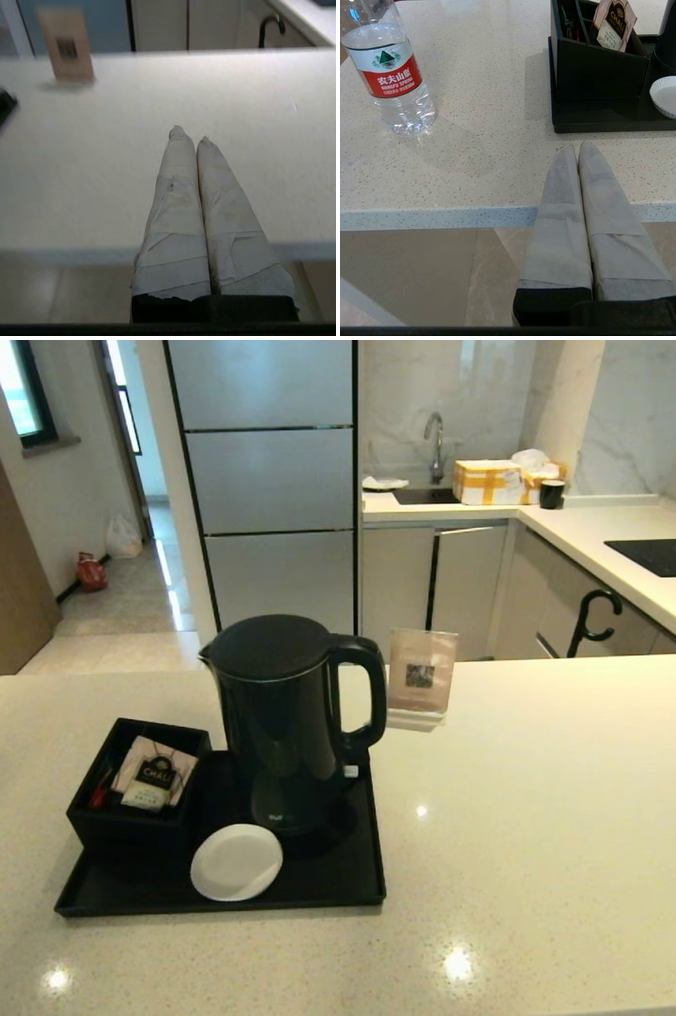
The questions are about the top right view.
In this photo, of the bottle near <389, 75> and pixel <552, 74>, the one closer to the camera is the bottle near <389, 75>.
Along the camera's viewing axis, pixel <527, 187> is 324 millimetres out.
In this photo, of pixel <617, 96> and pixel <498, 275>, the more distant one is pixel <498, 275>.
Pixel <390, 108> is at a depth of 358 millimetres.
